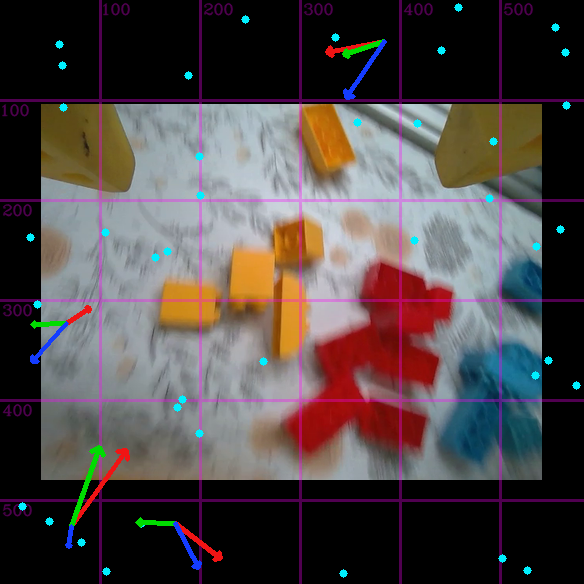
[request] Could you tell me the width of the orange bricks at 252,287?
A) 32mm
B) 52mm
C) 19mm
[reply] A) 32mm
